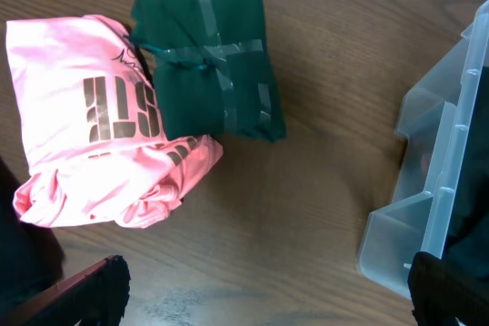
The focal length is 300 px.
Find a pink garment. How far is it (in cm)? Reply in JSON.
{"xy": [116, 174], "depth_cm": 26.0}
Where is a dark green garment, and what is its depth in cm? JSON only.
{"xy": [207, 106], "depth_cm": 27.7}
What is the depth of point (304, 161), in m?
0.332
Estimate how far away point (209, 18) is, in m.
0.306
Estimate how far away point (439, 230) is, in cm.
19.1
